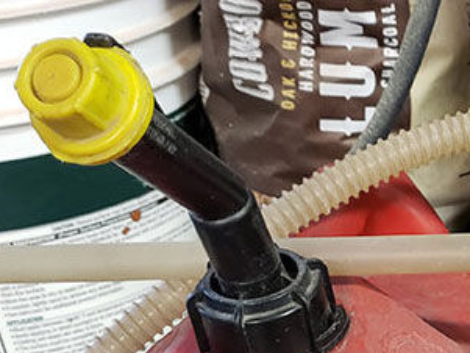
The distance between the lens and the ribbed hose section seen at <116, 349> is 66cm.
From the lens, the black flexible spout seen at <210, 206> is about 55cm away.
Checking the black nozzle seen at <242, 256> against the yellow cap seen at <85, 100>, the one with less depth is the yellow cap.
The Euclidean distance from the ribbed hose section seen at <116, 349> to the spot at pixel <30, 202> measures 18cm.
